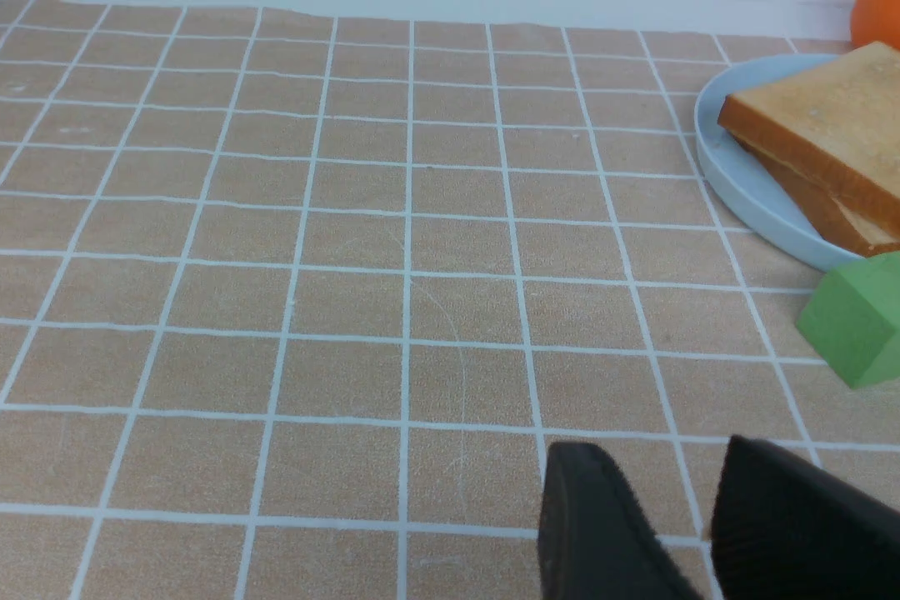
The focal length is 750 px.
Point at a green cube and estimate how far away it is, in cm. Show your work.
Position in the image: (850, 317)
Edges: (848, 264), (848, 385)
Span in the image = 385 - 264 = 121 px
True span ≈ 4.5 cm
Depth = focal length × true span / span in the image = 750 × 4.5 / 121 = 27.9 cm
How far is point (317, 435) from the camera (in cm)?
26.1
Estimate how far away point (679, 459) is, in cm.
25.9
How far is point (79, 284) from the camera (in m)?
0.306
